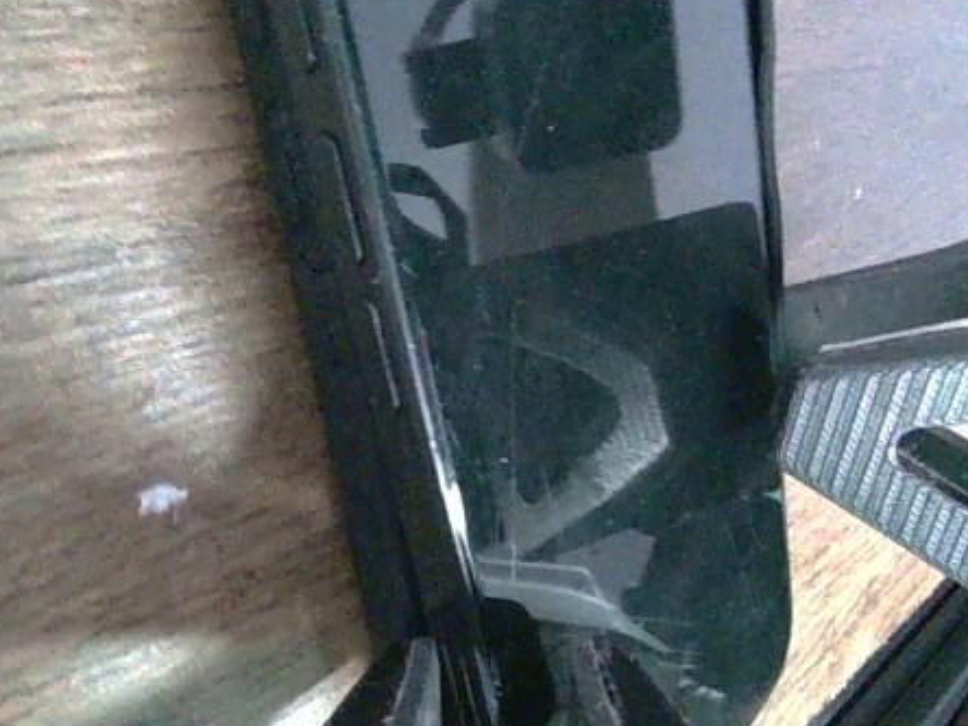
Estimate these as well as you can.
Input: Determine whether the gripper is lined up with the phone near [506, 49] to a tolerance of 1.6 inches.
Output: No
Input: How much farther forward along the tool axis is the phone than the fingertips? Answer in a sentence.
Output: The phone is 0.8 inches ahead.
